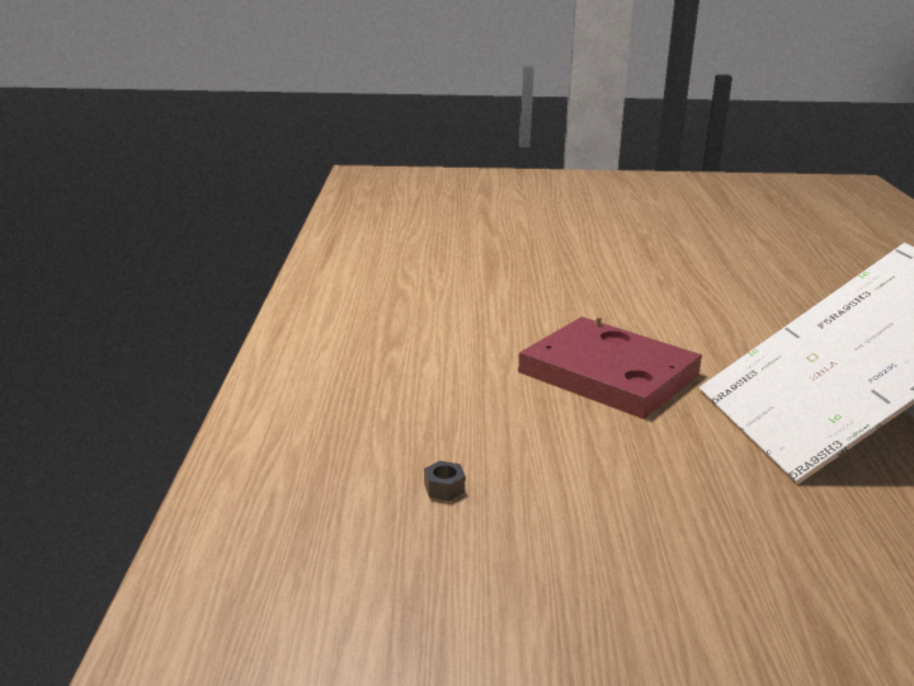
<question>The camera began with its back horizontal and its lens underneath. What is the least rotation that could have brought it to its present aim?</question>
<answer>64 deg.</answer>
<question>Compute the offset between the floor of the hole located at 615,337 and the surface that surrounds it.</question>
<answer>6mm.</answer>
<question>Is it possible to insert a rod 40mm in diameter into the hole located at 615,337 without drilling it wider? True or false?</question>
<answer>False.</answer>
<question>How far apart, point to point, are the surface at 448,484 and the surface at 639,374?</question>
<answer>221mm.</answer>
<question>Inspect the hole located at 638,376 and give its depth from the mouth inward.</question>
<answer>7mm.</answer>
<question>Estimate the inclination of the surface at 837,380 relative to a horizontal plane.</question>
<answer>34 deg.</answer>
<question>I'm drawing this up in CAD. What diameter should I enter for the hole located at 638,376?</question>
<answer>23mm.</answer>
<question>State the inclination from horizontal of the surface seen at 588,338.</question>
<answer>0 deg.</answer>
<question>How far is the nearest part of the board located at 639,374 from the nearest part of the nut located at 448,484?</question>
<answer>159mm.</answer>
